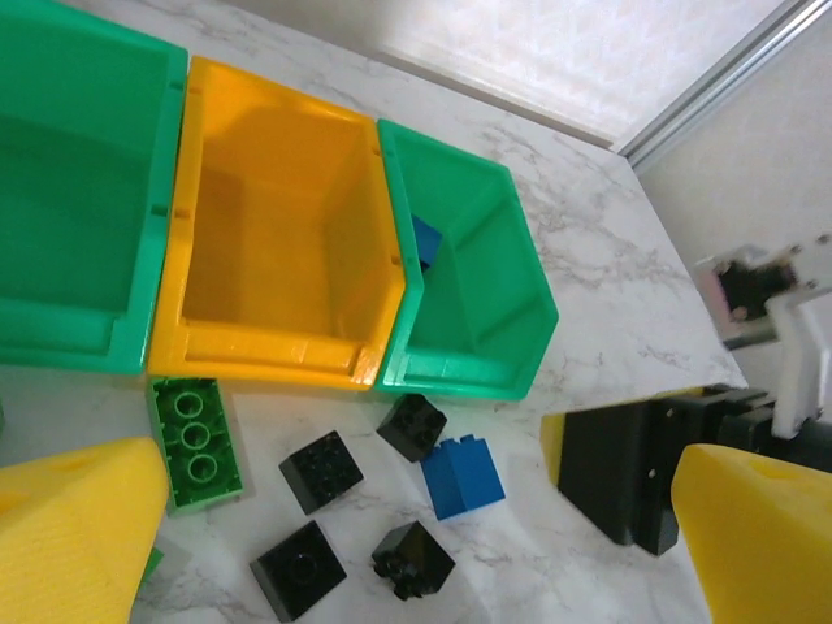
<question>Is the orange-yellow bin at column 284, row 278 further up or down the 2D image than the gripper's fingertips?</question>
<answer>Up.</answer>
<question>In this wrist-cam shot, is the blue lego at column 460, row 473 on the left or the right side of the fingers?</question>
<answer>Right.</answer>
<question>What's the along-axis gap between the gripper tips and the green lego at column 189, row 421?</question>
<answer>118 mm.</answer>
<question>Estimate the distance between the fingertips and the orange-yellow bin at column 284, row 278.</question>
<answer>263 mm.</answer>
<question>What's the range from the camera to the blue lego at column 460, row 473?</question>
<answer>299 mm.</answer>
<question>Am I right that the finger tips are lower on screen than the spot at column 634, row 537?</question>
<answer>No.</answer>
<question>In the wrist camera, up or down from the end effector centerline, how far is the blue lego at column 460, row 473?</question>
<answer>Down by 158 mm.</answer>
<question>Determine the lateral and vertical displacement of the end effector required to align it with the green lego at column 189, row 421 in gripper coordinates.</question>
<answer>Left by 113 mm and down by 97 mm.</answer>
